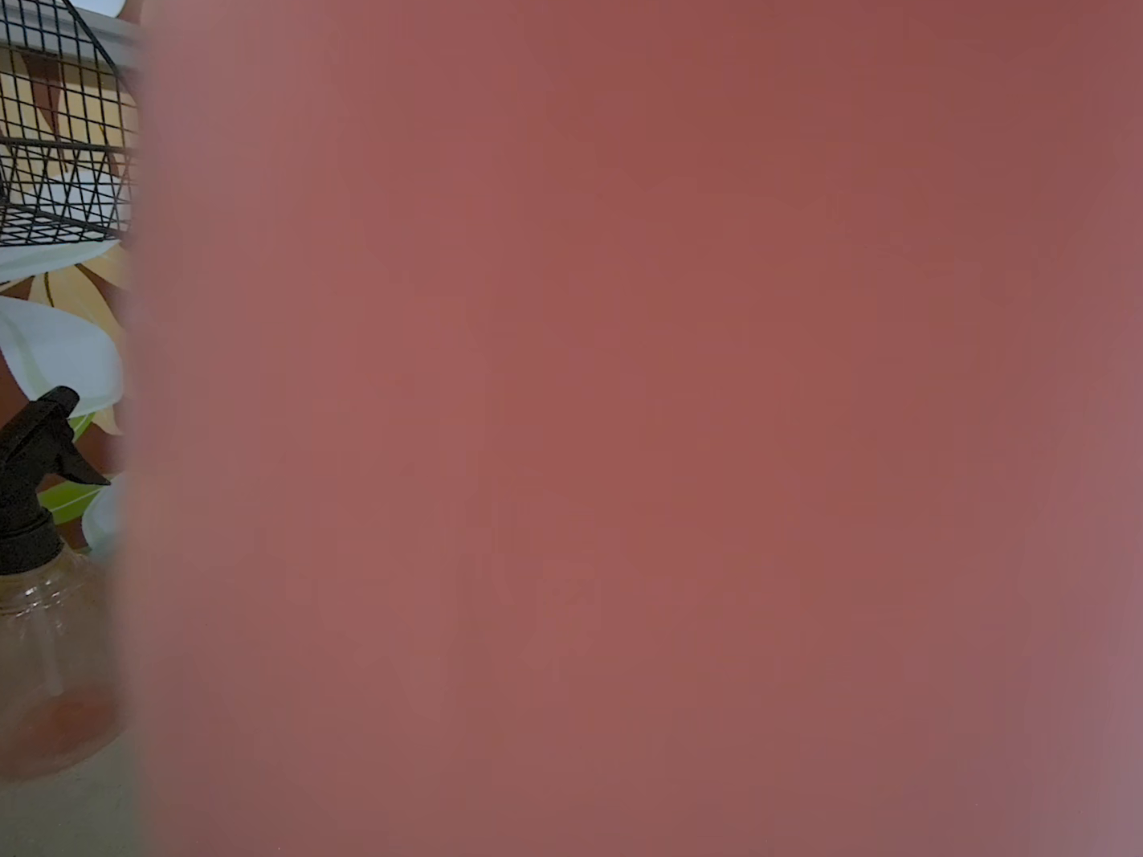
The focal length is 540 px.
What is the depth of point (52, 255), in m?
0.42
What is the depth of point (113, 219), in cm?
42.0
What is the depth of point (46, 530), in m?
0.30
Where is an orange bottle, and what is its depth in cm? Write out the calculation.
Location: (22, 662)
Opposite edges: (13, 418), (35, 779)
Size in the image = √((35 - 13)² + (779 - 418)²) = 362 px
True size ≈ 19.7 cm
Depth = focal length × true size / size in the image = 540 × 19.7 / 362 = 29.4 cm
